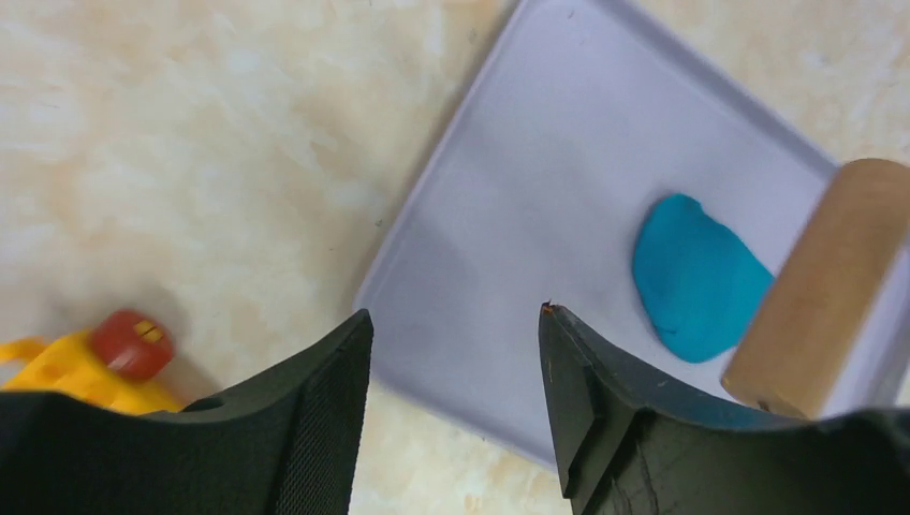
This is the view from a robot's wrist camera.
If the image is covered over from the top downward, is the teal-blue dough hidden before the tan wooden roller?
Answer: yes
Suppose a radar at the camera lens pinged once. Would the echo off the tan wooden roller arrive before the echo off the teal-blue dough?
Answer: yes
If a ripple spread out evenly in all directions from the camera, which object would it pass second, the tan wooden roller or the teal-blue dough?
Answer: the teal-blue dough
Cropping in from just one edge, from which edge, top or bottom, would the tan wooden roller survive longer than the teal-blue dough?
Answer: top
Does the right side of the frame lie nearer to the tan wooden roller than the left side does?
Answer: yes
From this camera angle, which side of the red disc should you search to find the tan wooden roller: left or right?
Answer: right
